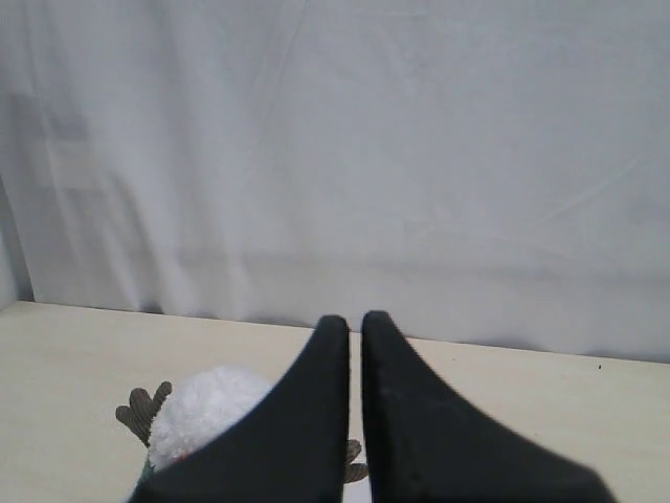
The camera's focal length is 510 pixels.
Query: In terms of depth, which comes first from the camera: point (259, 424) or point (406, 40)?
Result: Point (259, 424)
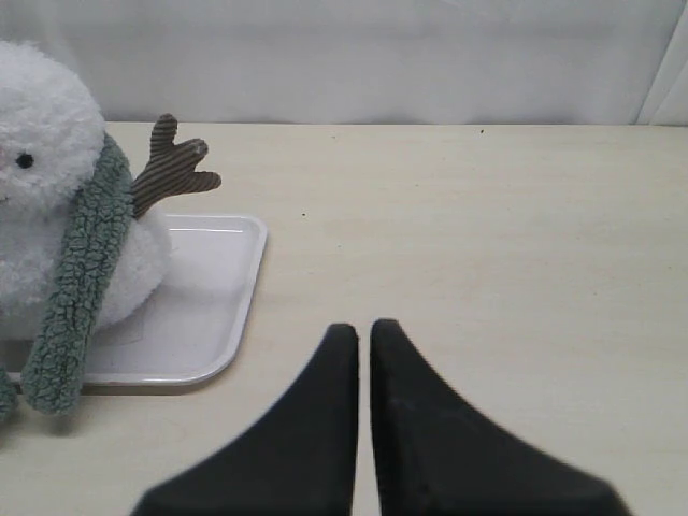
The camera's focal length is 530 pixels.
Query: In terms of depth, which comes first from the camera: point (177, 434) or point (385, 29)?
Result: Point (177, 434)
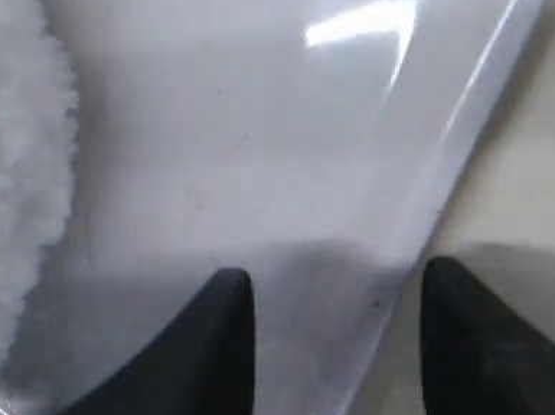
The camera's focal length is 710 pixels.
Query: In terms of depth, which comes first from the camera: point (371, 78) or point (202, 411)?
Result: Point (202, 411)
